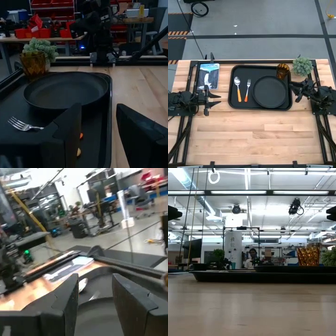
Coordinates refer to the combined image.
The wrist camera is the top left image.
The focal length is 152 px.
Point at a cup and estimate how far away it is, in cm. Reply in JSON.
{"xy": [33, 63], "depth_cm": 54.5}
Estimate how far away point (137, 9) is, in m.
2.068
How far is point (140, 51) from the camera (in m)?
0.735
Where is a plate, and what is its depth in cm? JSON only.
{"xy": [65, 88], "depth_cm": 51.3}
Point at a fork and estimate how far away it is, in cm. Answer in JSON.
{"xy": [24, 125], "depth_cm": 35.1}
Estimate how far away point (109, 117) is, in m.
0.338
